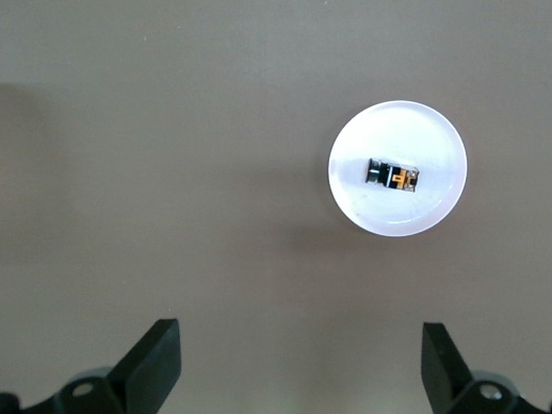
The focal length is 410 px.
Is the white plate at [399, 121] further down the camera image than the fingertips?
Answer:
No.
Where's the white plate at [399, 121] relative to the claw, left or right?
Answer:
My answer: right.
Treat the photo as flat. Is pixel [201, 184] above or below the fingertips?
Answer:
Pixel [201, 184] appears above the fingertips in the photo.
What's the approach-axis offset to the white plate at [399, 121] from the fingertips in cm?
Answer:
Around 40.5cm to go.
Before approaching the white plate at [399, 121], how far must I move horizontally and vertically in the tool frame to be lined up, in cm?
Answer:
It's 10.5cm right and 9.6cm up.
